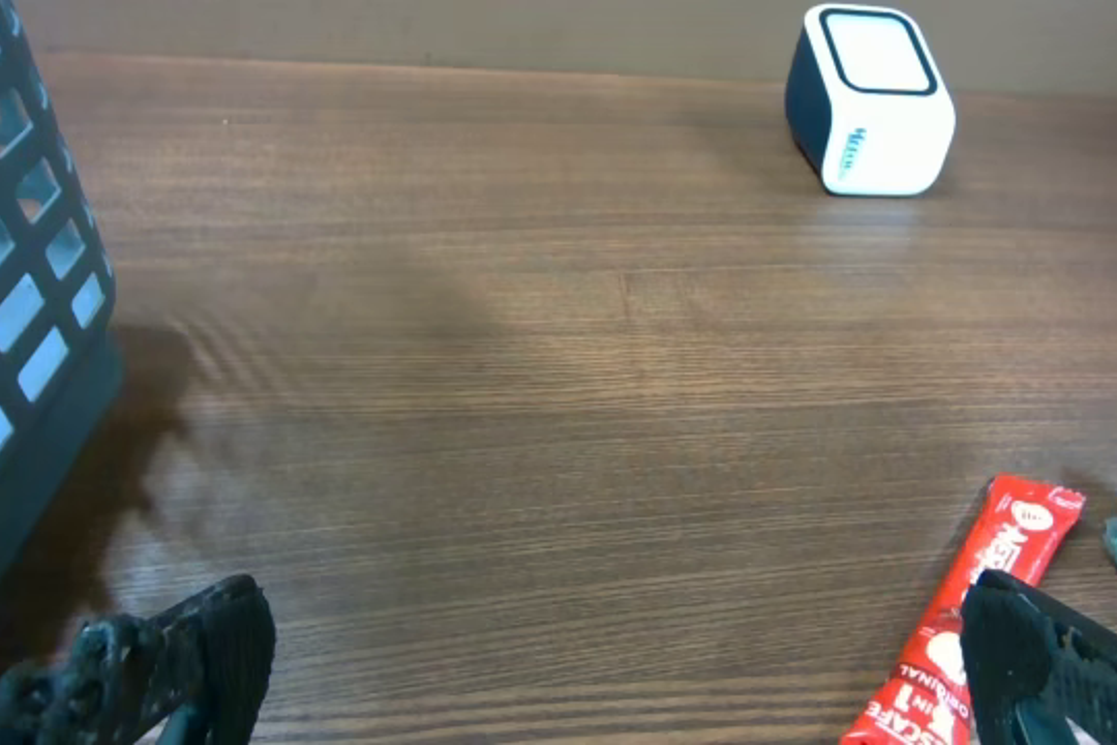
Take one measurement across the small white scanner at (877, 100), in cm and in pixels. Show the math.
Physical span ≈ 11.4 cm
Endpoints: (787, 100), (950, 100)
Span in pixels = 950 - 787 = 163 px
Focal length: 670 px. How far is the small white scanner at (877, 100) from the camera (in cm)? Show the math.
Distance = focal length × physical span / span in pixels = 670 × 11.4 / 163 = 46.9 cm
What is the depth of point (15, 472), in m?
0.218
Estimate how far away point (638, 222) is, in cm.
41.6
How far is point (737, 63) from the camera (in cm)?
58.7
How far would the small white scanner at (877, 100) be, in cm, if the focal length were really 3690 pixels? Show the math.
Distance = focal length × physical span / span in pixels = 3690 × 11.4 / 163 = 258.1 cm
